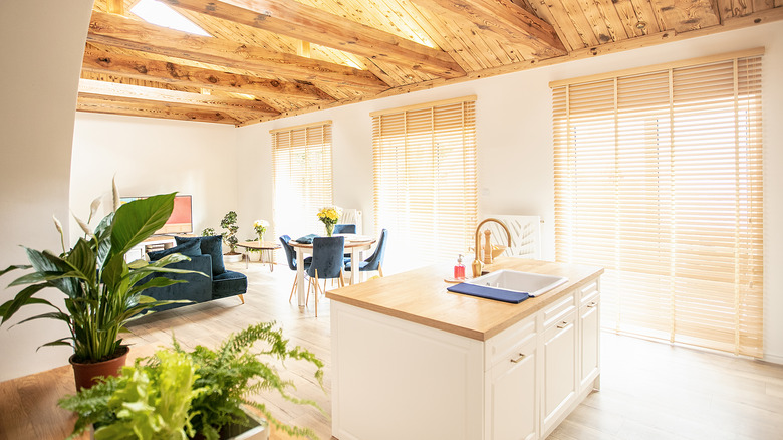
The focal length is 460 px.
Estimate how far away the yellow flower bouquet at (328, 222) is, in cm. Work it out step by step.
Opposite edges: (320, 209), (333, 234)
Physical size ≈ 33.5 cm
Size in pixels = √((333 − 320)² + (234 − 209)²) = 28 px
Distance = focal length × physical size ÷ size in pixels = 460 × 33.5 ÷ 28 = 550.4 cm
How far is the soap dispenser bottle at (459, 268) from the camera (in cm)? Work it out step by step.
Opposite edges: (459, 254), (459, 280)
Physical size ≈ 15.3 cm
Size in pixels = 280 − 254 = 26 px
Distance = focal length × physical size ÷ size in pixels = 460 × 15.3 ÷ 26 = 270.7 cm
